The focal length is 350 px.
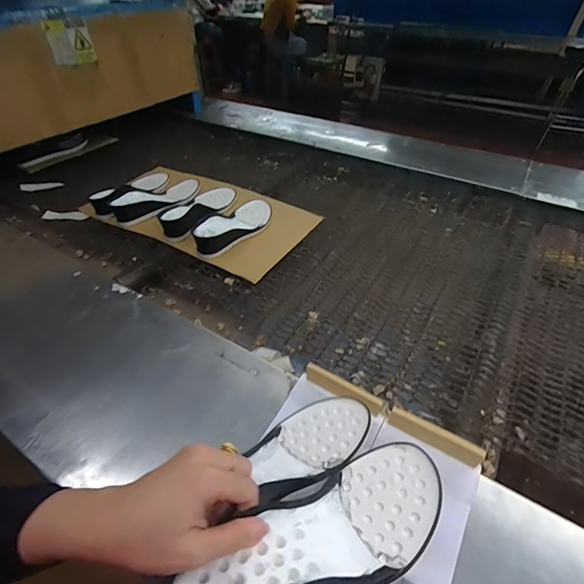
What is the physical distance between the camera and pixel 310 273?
2.399ft

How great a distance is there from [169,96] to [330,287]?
3.294 feet

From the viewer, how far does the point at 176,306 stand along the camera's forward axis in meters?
0.737

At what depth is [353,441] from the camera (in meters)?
0.373

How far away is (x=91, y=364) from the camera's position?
1.745 ft

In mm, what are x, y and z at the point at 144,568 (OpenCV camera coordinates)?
(-96, 180, 230)

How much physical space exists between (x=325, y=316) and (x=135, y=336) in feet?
1.045

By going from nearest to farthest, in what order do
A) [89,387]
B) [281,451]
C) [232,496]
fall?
1. [232,496]
2. [281,451]
3. [89,387]

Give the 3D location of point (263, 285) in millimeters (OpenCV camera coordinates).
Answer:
(-56, -12, 689)

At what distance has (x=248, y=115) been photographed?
1.363 meters

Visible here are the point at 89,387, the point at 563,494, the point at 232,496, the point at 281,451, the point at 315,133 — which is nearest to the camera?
the point at 232,496

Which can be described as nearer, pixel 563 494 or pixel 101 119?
pixel 563 494

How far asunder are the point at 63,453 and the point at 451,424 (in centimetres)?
49.2

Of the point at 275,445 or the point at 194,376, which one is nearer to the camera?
the point at 275,445

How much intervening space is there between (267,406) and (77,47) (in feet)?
3.558

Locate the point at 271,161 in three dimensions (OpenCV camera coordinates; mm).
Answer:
(-64, -409, 1102)

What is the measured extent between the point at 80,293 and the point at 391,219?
69.0cm

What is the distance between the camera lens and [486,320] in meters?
0.617

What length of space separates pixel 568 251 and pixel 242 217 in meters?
0.721

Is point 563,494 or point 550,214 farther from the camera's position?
point 550,214

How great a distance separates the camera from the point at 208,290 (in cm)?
66.1

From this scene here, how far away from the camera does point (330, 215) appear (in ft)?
2.892

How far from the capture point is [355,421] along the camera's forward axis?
1.287ft
